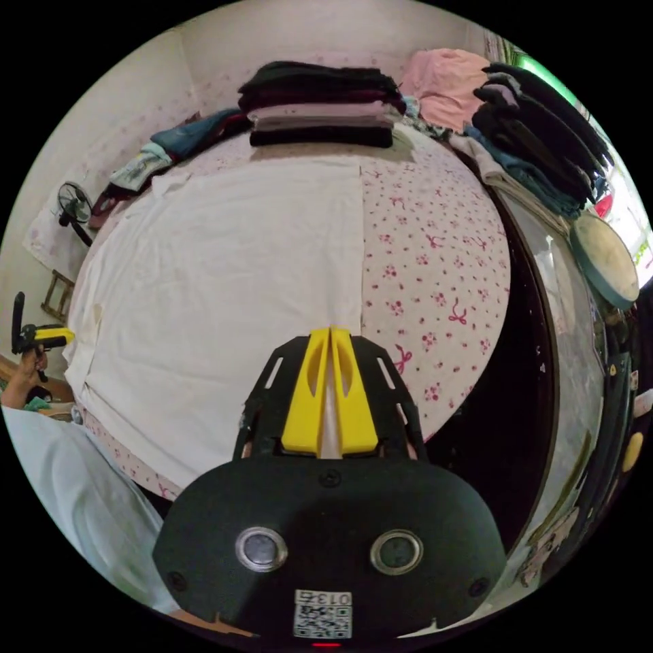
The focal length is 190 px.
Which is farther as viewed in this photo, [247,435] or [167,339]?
[167,339]

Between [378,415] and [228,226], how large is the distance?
28.6cm

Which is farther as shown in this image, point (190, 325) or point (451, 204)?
point (451, 204)

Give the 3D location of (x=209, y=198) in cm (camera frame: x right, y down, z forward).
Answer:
(-21.5, -24.0, 25.2)

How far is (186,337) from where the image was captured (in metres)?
0.176

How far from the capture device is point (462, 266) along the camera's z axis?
0.194 metres

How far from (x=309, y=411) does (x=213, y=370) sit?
0.143 m

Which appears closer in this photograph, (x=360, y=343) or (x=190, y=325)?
(x=360, y=343)

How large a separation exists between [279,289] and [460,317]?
0.194 m

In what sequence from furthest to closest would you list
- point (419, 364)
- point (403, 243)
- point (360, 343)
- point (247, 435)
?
point (403, 243), point (419, 364), point (360, 343), point (247, 435)

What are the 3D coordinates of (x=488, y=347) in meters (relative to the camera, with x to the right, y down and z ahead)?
(0.175, 0.017, 0.164)

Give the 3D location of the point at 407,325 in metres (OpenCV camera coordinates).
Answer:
(0.076, -0.007, 0.175)

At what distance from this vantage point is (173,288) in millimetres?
196

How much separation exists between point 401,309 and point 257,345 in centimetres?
14.4

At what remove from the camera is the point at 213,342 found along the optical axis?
0.569 feet

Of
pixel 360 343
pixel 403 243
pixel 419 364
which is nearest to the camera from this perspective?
pixel 360 343

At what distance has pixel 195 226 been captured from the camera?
22.9cm

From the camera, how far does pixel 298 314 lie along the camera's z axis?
0.180m

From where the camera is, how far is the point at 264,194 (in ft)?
0.794

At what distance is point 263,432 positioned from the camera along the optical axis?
0.061 metres

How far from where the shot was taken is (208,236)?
0.219 meters

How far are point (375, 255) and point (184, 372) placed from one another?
243 mm

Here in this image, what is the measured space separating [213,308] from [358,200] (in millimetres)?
234
